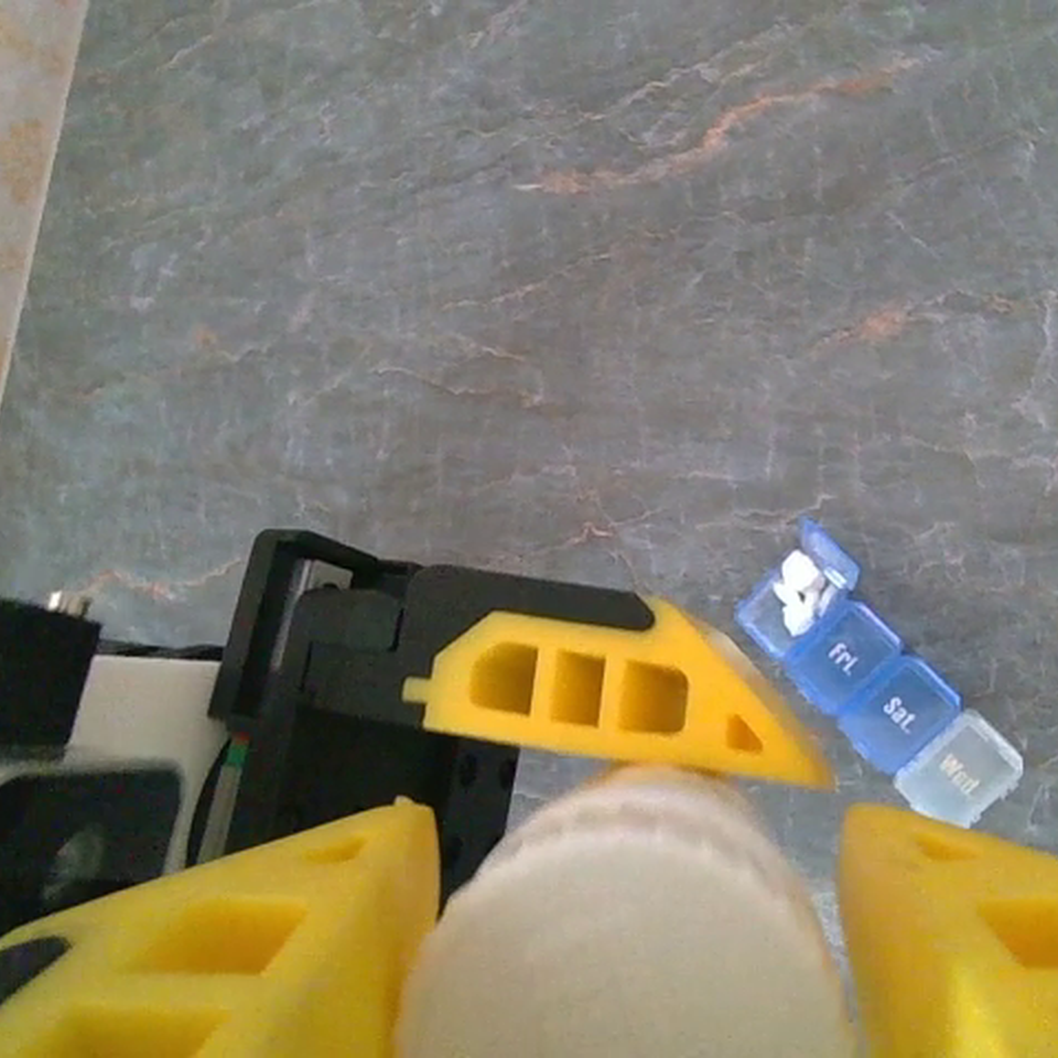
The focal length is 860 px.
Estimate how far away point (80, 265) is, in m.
0.540
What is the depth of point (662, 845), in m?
0.076
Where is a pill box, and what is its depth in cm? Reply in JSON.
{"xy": [876, 688], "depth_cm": 31.8}
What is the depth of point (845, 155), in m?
0.350
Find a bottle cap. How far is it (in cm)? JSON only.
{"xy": [629, 937], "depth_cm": 7.3}
